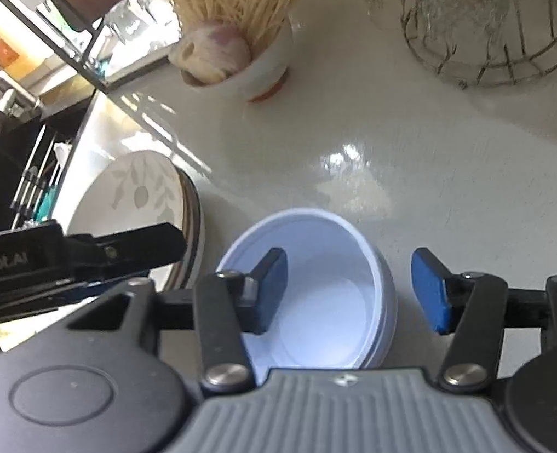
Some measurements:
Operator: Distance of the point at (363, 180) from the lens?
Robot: The camera is separated from the point at (363, 180) by 11.8 in.
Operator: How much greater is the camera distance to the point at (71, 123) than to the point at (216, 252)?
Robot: The difference in camera distance, the point at (71, 123) minus the point at (216, 252), is 14.9 in.
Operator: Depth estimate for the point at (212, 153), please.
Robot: From the lens, the point at (212, 153) is about 15.8 in away.
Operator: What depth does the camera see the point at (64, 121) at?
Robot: The point at (64, 121) lies at roughly 29.0 in from the camera.
